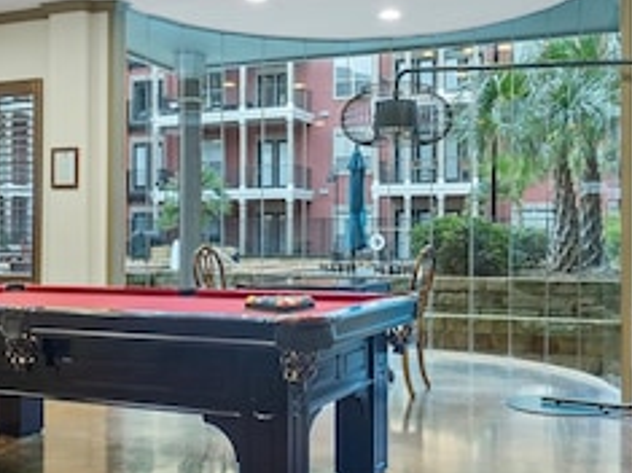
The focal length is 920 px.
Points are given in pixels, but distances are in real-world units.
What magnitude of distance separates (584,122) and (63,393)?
541 cm

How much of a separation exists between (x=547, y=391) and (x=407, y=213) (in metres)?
2.57

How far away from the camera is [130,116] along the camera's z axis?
8254mm

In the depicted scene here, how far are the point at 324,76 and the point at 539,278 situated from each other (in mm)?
2934

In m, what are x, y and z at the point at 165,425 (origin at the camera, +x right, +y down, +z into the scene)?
(-0.91, 1.14, 5.50)

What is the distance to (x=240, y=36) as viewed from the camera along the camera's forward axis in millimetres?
8989

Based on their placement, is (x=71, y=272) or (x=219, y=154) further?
(x=219, y=154)

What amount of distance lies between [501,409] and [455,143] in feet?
10.2

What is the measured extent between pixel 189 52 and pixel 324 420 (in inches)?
182

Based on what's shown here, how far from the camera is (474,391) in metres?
6.60

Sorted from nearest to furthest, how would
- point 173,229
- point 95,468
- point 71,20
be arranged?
point 95,468 < point 71,20 < point 173,229

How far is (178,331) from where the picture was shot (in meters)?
3.43

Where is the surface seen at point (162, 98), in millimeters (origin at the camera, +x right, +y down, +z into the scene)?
(-1513, -1363, 8928)

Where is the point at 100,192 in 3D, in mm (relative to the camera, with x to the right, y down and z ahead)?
(-1812, -376, 7631)

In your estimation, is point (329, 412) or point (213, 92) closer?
point (329, 412)

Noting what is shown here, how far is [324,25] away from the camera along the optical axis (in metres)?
8.28

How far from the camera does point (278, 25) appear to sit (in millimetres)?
8254

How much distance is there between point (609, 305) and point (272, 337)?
16.7 ft

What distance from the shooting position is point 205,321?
133 inches

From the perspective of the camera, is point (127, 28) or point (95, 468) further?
point (127, 28)

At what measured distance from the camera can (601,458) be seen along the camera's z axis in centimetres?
476

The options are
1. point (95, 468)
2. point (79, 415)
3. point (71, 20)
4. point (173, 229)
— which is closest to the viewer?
point (95, 468)

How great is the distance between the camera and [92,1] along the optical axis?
7.53 m
